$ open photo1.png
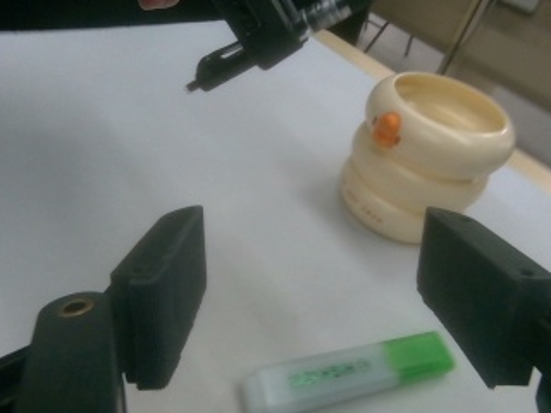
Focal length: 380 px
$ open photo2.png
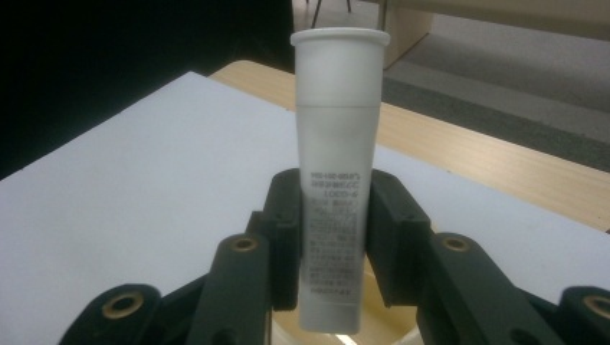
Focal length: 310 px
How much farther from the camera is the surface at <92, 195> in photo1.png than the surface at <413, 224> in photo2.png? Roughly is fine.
195 millimetres
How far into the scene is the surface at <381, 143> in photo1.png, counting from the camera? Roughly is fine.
~242 millimetres
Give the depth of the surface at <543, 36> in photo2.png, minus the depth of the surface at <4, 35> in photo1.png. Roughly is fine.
1449 millimetres
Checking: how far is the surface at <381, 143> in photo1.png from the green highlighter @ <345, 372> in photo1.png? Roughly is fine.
~140 millimetres
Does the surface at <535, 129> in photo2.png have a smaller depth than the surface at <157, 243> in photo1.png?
no
